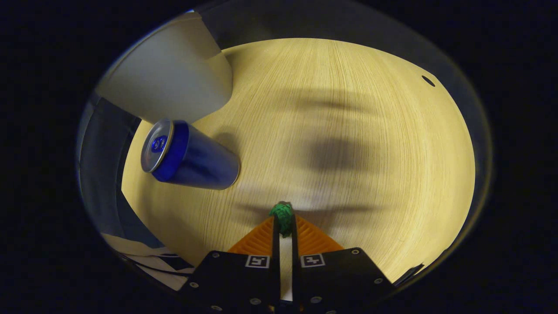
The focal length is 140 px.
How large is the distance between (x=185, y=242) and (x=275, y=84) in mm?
374

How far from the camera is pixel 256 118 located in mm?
202

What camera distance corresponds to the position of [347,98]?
177 millimetres

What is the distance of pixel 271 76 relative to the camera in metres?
0.231

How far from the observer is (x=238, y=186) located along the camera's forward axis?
17.6cm

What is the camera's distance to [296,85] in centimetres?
20.8

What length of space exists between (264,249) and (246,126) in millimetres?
183

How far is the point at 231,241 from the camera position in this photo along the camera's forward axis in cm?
15.5

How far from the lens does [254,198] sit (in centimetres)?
16.6

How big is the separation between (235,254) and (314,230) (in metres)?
0.068

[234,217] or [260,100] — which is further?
[260,100]

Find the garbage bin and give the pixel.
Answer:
[170, 87]

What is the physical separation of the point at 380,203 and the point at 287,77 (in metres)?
0.276

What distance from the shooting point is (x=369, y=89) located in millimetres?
171

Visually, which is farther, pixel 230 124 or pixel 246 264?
pixel 230 124

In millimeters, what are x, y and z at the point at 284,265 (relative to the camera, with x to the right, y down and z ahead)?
(6, 143, 125)

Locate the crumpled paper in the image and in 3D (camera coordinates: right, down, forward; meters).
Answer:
(282,214), at (0.003, 0.063, 0.139)

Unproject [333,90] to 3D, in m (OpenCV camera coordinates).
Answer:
(0.087, -0.132, 0.187)
